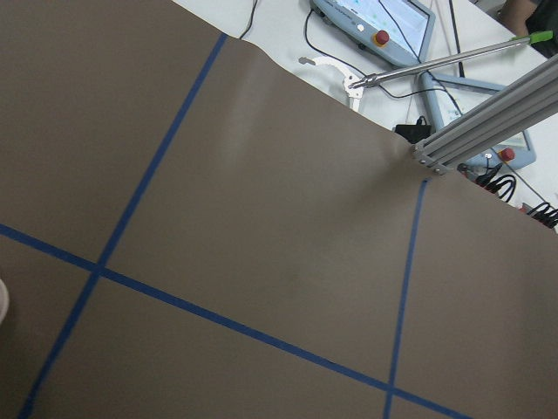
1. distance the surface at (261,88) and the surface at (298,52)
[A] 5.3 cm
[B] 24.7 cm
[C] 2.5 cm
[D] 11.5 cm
B
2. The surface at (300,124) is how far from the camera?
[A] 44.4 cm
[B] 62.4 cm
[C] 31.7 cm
B
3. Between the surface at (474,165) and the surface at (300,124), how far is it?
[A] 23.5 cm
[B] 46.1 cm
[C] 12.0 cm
B
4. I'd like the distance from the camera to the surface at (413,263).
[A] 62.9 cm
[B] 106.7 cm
A
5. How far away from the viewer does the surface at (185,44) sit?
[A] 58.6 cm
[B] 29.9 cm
A
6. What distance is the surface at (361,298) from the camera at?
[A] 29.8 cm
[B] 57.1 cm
B
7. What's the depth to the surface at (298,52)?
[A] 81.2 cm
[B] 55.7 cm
A
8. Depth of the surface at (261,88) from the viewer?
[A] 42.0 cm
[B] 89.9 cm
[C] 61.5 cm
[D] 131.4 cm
C
